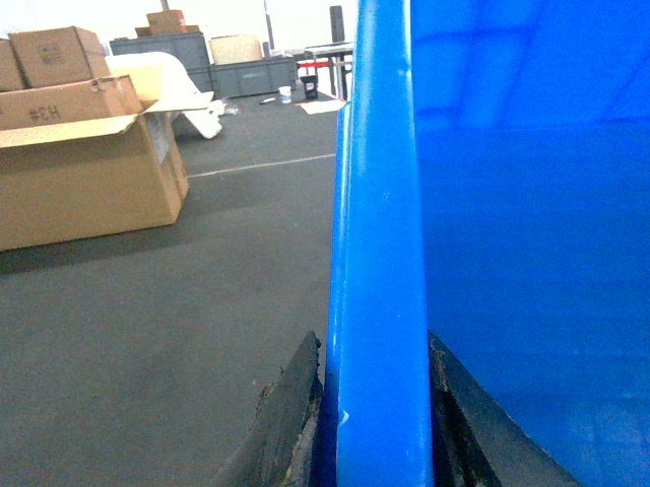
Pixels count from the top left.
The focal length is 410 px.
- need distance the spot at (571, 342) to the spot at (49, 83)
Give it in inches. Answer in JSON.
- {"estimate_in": 41.4}
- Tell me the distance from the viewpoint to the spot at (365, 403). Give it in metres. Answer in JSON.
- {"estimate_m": 0.069}
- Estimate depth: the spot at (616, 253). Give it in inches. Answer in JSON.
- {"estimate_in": 9.4}
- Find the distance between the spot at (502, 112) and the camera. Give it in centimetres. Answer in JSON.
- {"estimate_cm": 26.2}
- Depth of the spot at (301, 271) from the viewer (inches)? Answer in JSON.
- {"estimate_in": 28.5}
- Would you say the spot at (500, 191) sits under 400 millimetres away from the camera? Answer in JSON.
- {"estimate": true}
